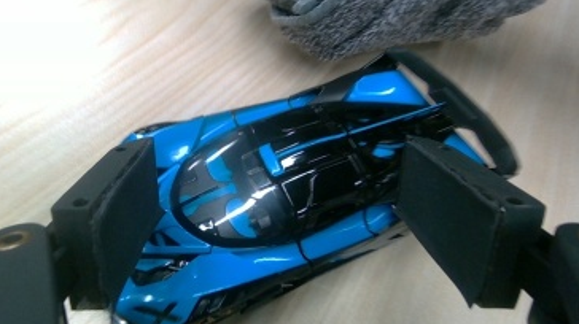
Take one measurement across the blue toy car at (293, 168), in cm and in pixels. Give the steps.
Real size ≈ 5.9 cm
Endpoints: (273, 102), (325, 269)
Apparent size = √((325 − 273)² + (269 − 102)²) = 175 px
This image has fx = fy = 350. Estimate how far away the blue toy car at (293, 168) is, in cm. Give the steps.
Depth = focal length × real size ÷ apparent size = 350 × 5.9 ÷ 175 = 11.8 cm
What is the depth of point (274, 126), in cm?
11.9
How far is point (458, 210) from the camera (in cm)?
7.0
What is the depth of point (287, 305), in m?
0.113
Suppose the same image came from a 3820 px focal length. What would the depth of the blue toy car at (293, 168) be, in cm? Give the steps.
Depth = focal length × real size ÷ apparent size = 3820 × 5.9 ÷ 175 = 128.8 cm
